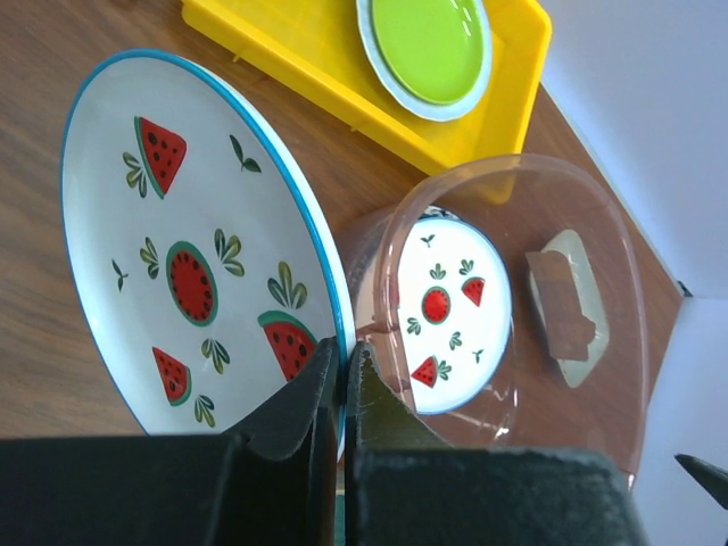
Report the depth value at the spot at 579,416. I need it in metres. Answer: Approximately 0.537 metres.
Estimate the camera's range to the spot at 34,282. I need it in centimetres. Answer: The camera is 31.3 centimetres from the spot at 34,282.
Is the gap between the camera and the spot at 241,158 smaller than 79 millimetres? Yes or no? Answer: no
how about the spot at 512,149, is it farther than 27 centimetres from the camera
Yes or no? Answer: yes
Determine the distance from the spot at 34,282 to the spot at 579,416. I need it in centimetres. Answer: My estimate is 56.8 centimetres.
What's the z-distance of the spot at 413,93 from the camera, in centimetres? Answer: Roughly 44.4 centimetres from the viewpoint.
